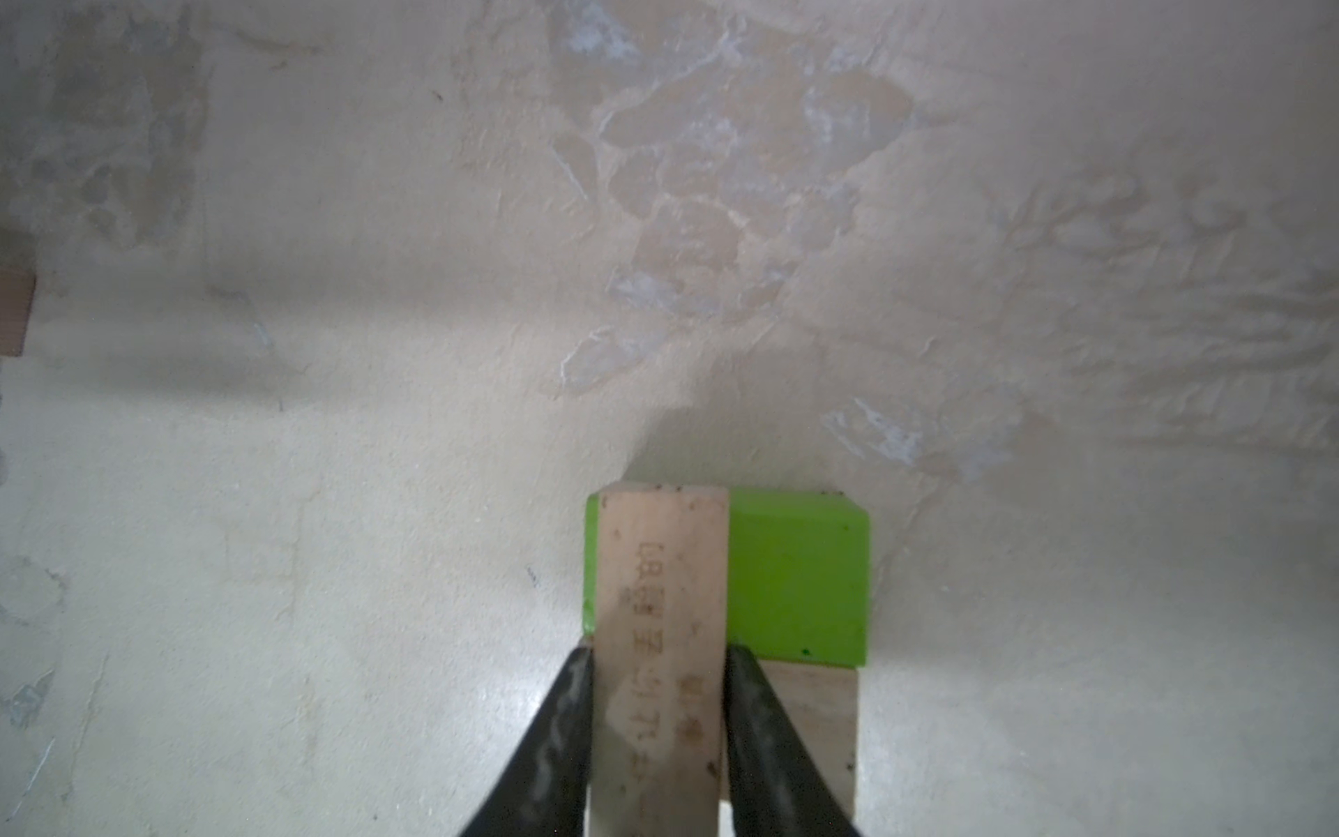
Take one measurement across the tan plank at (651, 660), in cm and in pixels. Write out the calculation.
True span ≈ 2.3 cm
Opposite edges: (595, 659), (722, 663)
Span in pixels = sqrt((722 - 595)^2 + (663 - 659)^2) = 127 px
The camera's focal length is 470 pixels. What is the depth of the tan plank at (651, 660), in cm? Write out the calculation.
Distance = focal length * true span / span in pixels = 470 * 2.3 / 127 = 8.5 cm
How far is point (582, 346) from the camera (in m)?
0.137
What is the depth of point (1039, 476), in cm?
11.6
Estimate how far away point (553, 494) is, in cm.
13.8
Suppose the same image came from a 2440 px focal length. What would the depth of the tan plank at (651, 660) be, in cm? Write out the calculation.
Distance = focal length * true span / span in pixels = 2440 * 2.3 / 127 = 44.2 cm
